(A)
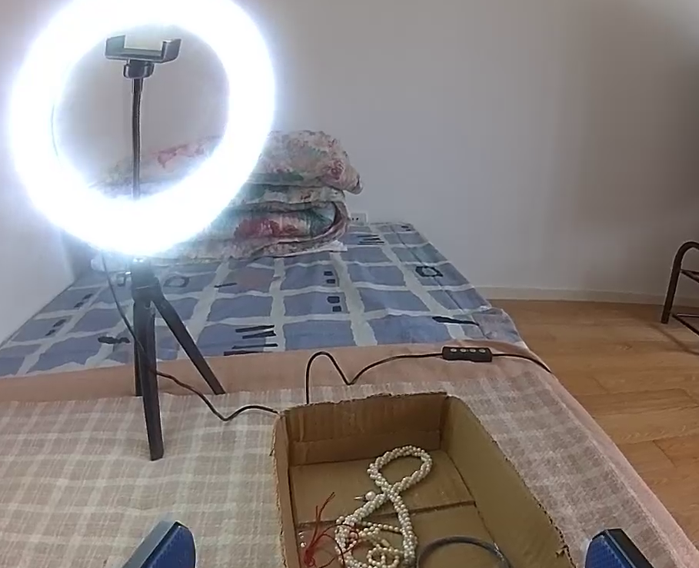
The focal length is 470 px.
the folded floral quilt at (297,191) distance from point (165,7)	32.7 inches.
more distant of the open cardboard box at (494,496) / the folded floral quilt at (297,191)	The folded floral quilt.
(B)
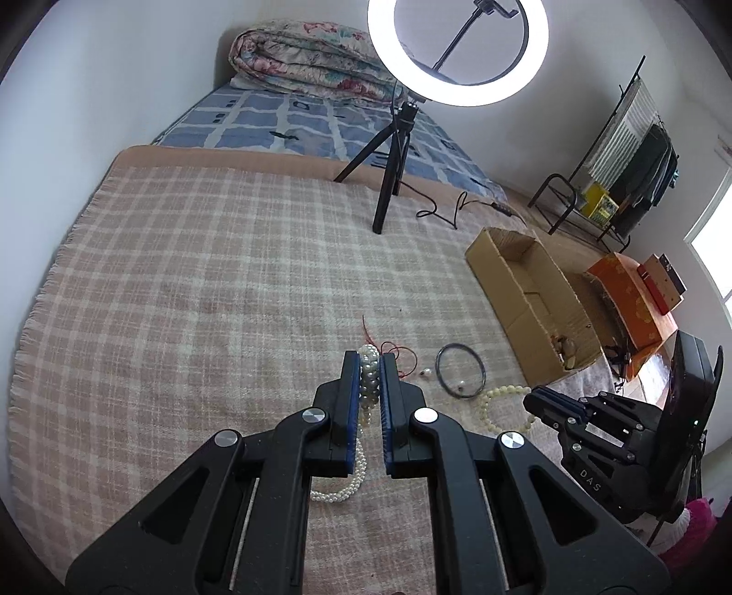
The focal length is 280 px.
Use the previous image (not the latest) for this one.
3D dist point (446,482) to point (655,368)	50.9 inches.
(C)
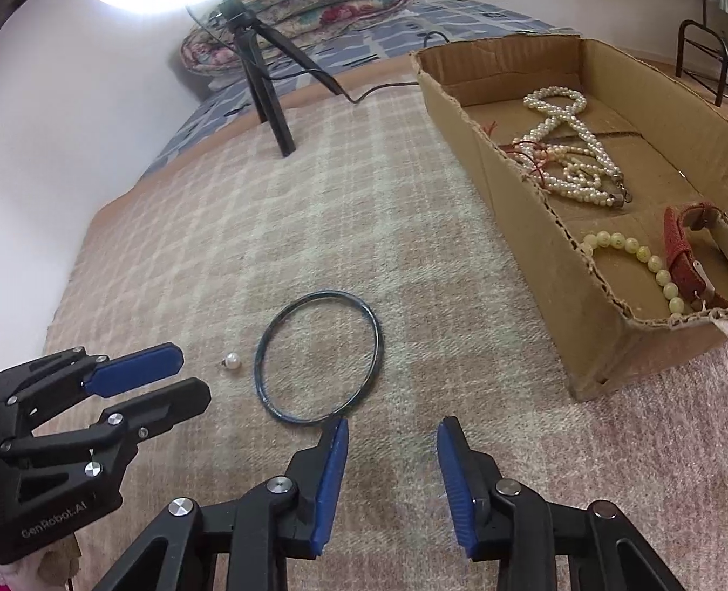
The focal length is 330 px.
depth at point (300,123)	13.4 inches.
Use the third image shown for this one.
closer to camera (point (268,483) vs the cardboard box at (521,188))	Point (268,483).
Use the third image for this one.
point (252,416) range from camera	6.0 inches.
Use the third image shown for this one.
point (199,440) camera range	6.1 inches.
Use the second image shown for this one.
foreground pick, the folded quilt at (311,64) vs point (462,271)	Point (462,271).
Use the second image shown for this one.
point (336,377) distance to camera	10.2 inches.
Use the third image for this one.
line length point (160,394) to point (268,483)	3.1 inches.
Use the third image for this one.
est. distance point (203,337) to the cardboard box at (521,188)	7.6 inches.
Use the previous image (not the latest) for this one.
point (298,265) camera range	12.8 inches.
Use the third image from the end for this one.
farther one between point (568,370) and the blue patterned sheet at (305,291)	Point (568,370).
